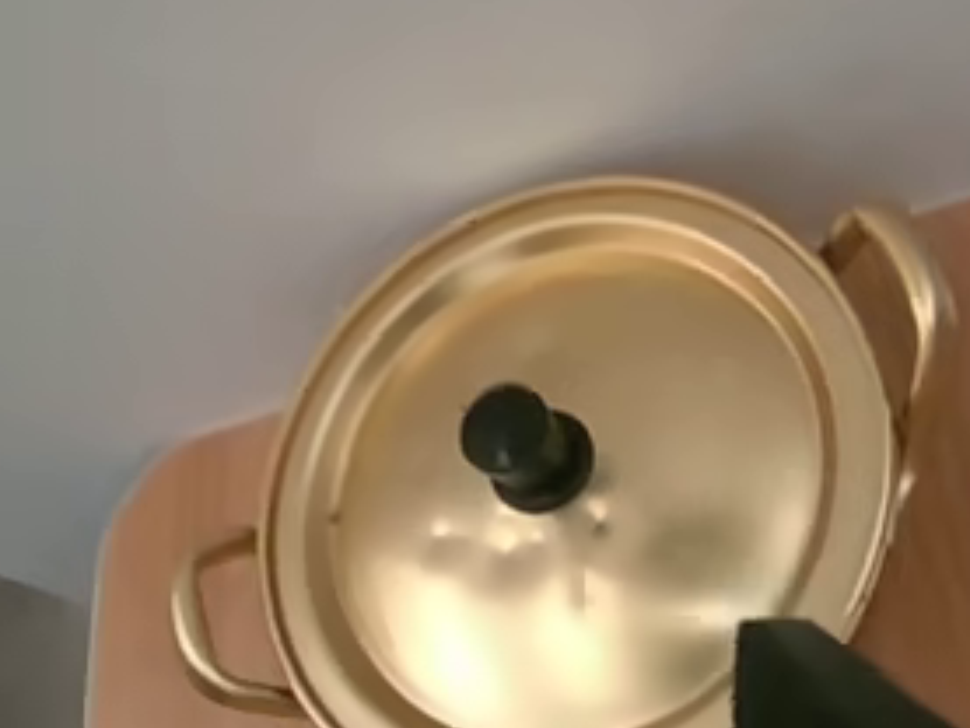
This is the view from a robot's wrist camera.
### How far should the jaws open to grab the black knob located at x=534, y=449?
2.4 centimetres

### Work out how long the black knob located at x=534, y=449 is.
3.4 centimetres

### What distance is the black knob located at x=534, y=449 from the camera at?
32.1 centimetres

